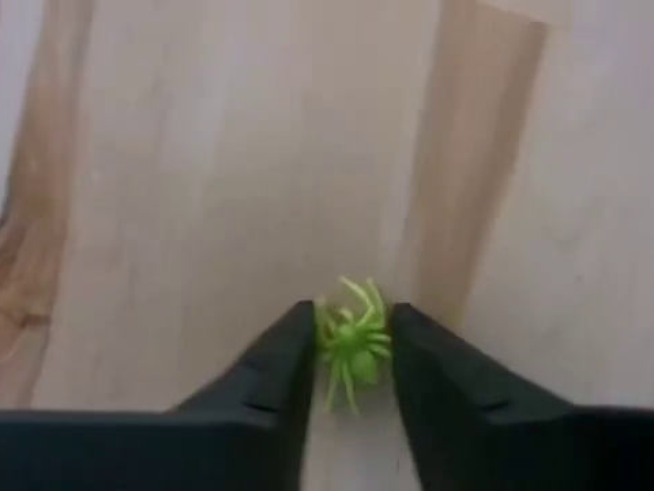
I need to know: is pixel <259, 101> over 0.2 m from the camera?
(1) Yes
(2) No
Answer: 2
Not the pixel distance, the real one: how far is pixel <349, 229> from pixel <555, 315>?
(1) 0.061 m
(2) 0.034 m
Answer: 1
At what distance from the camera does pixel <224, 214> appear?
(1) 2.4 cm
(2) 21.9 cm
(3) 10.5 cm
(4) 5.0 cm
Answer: 3
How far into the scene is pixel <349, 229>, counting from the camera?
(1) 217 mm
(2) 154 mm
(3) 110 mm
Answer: 3
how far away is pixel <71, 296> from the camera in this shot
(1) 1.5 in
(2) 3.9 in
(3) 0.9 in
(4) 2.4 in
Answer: 2
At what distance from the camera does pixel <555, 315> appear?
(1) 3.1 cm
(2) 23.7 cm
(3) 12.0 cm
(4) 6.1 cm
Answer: 3
